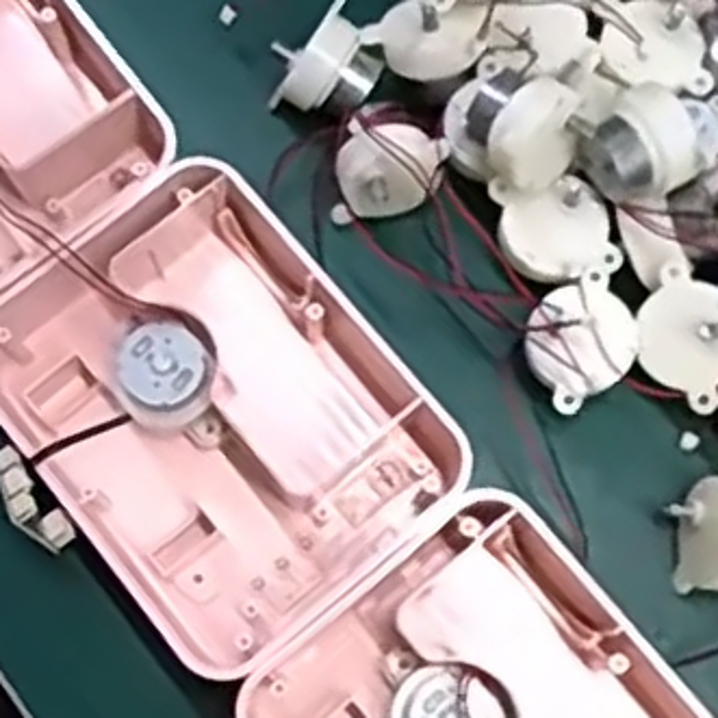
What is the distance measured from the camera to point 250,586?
384 millimetres

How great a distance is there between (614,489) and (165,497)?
13.8 centimetres

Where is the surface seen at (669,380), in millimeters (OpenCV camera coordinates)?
(91, 6, 381)

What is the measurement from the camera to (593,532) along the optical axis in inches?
15.58

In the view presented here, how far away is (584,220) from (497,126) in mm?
43

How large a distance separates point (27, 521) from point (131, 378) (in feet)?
0.161

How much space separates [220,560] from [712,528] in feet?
0.472

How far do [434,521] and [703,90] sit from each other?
16.3cm

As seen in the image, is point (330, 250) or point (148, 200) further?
point (330, 250)

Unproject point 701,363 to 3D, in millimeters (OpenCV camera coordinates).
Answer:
(99, 1, 377)

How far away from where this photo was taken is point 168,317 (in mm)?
369

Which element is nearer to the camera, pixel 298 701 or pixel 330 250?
pixel 298 701

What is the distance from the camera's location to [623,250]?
39.0cm

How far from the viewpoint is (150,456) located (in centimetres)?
38.9

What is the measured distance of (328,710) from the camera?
1.217ft

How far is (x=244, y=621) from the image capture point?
38.1cm

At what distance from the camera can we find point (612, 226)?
1.279ft

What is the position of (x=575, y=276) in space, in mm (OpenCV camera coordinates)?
(65, -25, 386)

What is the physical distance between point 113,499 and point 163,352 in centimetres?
5.1

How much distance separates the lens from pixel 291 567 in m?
0.383
